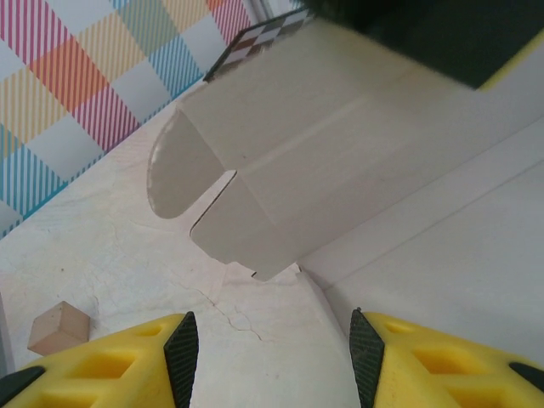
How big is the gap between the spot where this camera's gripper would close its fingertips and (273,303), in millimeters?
141

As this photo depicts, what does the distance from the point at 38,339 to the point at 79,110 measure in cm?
44.6

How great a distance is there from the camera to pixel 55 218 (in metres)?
0.473

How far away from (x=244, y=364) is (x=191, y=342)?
0.135 meters

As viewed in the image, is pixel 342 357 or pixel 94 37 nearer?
pixel 342 357

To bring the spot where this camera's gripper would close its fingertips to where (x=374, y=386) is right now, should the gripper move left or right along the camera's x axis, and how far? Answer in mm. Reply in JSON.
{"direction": "right", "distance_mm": 22}

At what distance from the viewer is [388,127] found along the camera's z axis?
115 millimetres

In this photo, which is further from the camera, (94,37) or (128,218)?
(94,37)

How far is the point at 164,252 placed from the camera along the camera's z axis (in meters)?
0.316

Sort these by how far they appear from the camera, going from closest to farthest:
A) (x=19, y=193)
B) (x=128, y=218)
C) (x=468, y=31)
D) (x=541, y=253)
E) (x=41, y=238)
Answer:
(x=468, y=31)
(x=541, y=253)
(x=128, y=218)
(x=41, y=238)
(x=19, y=193)

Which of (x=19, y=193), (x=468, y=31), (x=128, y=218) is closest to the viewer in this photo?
(x=468, y=31)

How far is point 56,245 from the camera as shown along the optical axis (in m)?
0.417

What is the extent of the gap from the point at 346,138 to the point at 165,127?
5.8 centimetres

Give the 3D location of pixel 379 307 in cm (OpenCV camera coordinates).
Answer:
(6.6, 6.1, 19.7)

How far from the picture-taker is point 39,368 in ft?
0.205

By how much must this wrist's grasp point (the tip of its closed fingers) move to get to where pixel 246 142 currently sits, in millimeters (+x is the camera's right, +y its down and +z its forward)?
(-8, -53, 4)

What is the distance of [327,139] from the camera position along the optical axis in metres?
0.107

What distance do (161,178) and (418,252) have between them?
0.580 feet

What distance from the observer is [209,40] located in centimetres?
70.3

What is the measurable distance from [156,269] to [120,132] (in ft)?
1.394

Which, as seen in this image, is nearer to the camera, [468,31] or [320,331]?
[468,31]

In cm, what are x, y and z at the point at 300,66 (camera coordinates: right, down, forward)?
(0.8, -3.6, 8.6)

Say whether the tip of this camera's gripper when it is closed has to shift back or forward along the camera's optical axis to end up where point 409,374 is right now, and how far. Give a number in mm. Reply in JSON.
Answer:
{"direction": "back", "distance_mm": 35}

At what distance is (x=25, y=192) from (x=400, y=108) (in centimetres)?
63.9

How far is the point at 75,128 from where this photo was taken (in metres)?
0.582

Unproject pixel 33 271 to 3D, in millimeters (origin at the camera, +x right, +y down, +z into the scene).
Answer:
(-280, 79, 394)

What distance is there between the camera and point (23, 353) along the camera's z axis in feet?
0.980
